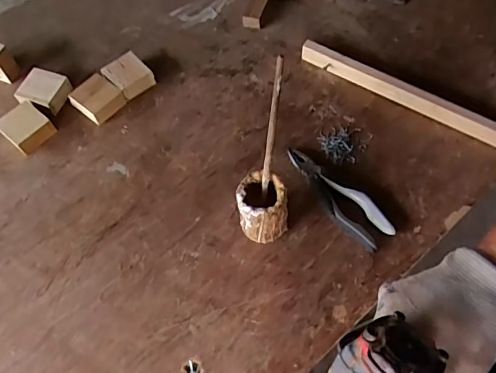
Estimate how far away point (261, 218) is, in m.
0.561
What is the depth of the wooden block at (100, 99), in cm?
70.9
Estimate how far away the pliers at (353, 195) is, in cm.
64.0
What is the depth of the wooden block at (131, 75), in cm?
73.6
